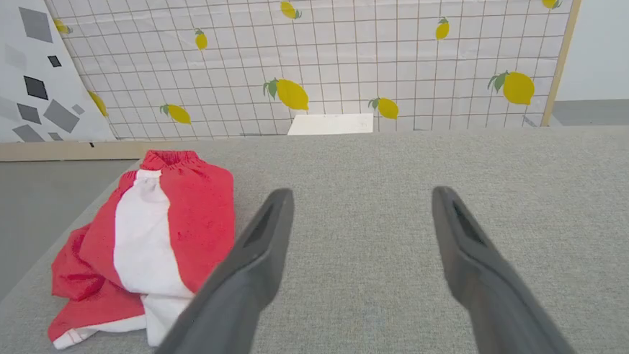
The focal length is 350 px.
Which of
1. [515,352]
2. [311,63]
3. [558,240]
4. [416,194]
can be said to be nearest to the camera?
[515,352]

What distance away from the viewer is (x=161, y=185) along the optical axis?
293 millimetres

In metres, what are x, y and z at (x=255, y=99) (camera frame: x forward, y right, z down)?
(0.977, -0.159, -0.215)

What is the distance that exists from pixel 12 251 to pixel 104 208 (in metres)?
0.90

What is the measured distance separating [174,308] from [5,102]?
126.7 cm

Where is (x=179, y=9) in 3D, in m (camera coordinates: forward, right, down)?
(0.860, -0.320, -0.403)

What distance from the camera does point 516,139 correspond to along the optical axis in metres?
0.39

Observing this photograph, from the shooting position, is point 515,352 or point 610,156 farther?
point 610,156

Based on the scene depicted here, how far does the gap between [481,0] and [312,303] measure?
785 mm

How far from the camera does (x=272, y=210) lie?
9.7 centimetres

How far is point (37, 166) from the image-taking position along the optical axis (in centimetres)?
126.8

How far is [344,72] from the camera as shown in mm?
892

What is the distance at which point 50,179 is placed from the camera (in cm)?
117.9

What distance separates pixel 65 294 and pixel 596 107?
4.423ft

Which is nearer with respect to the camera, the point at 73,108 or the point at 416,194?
the point at 416,194

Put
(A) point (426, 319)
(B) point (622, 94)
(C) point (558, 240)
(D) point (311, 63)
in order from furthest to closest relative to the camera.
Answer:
(B) point (622, 94) > (D) point (311, 63) > (C) point (558, 240) > (A) point (426, 319)

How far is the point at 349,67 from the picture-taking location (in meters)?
0.88

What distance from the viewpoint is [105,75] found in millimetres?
1002

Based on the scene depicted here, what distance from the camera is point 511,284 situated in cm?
6.8

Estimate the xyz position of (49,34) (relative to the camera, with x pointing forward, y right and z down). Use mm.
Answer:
(947, -683, -370)

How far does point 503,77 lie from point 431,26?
0.23m

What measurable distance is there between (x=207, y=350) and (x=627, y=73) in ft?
4.41

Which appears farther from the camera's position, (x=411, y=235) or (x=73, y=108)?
(x=73, y=108)
